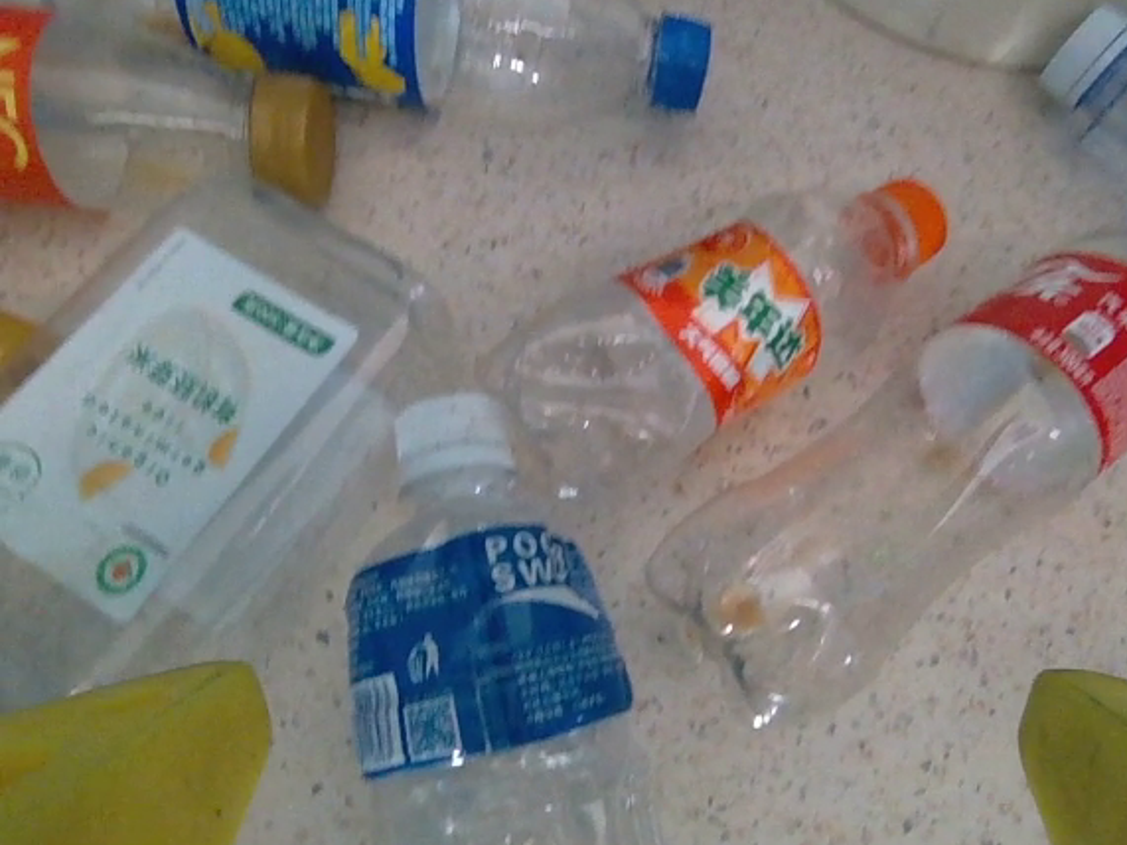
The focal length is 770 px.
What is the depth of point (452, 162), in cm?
28.3
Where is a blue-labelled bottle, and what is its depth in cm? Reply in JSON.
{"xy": [502, 761], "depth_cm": 16.2}
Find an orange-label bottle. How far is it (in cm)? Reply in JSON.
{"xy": [735, 305], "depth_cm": 20.6}
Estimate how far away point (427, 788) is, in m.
0.162
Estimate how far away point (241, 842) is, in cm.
20.1
